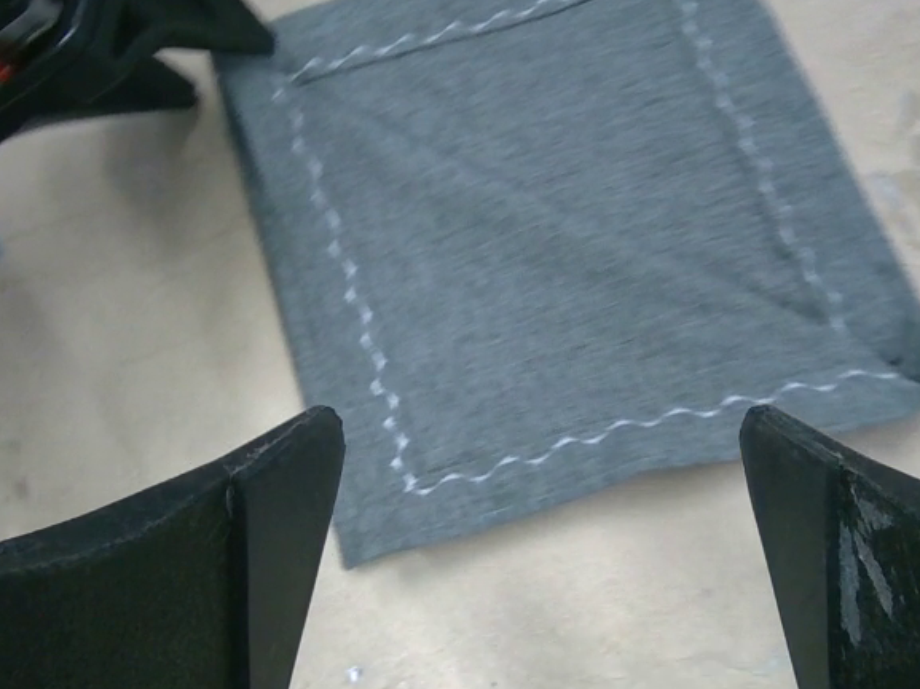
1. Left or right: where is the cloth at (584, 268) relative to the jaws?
The answer is right.
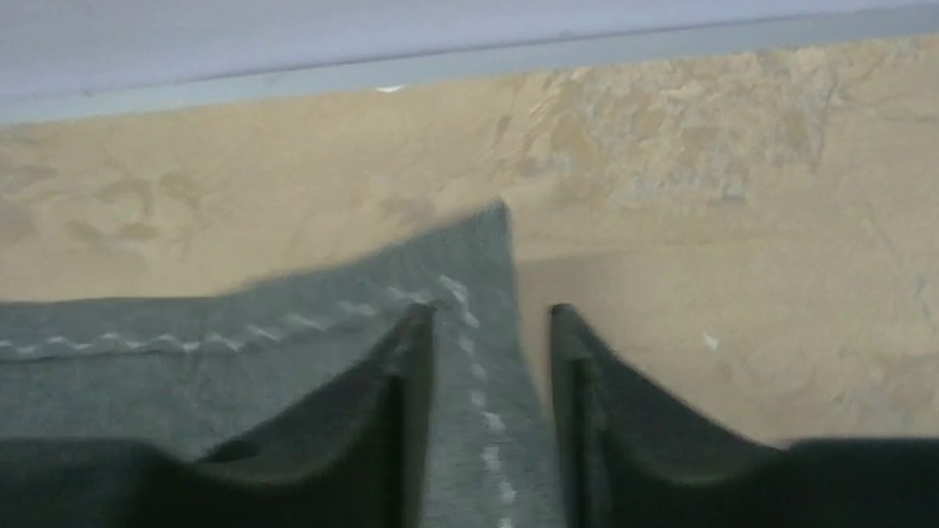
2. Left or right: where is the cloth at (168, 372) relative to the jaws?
The answer is left.
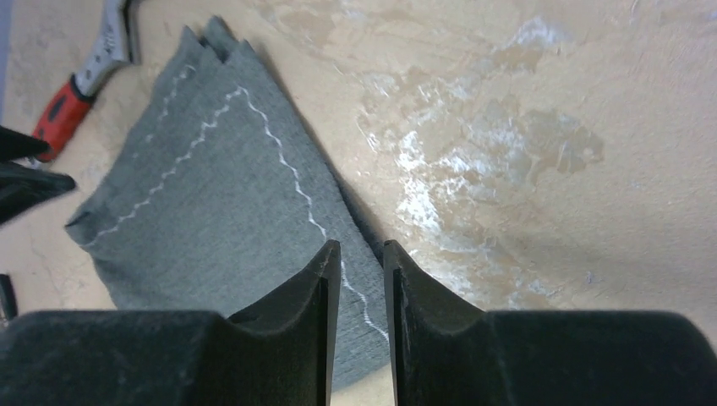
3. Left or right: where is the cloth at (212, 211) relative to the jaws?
The answer is left.
